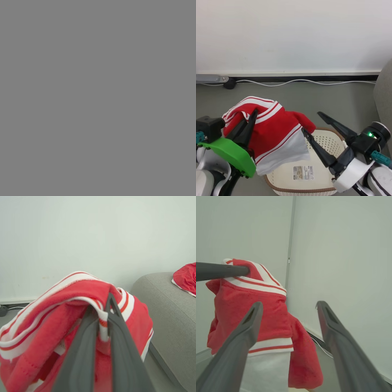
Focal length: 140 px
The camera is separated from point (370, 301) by 0.570 meters.
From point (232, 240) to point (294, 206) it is 0.396 meters.
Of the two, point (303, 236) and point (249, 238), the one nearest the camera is point (249, 238).
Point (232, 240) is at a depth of 0.545 meters.
